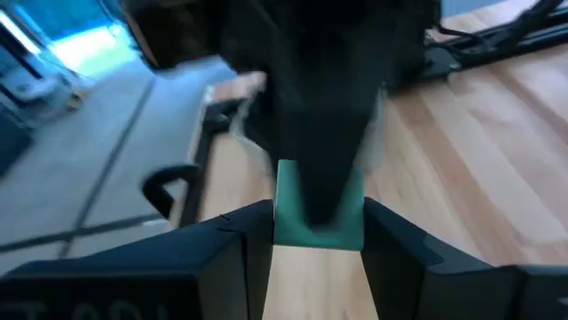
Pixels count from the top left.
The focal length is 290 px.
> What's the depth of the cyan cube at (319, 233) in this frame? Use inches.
3.9 inches.
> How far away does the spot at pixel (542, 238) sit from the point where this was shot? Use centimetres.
27.0 centimetres.
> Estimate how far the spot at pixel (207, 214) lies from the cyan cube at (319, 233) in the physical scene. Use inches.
13.2 inches.
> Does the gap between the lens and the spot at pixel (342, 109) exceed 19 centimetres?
No.
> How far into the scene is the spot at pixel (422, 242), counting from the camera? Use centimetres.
7.0 centimetres.
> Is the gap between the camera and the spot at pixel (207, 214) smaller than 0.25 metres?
No.
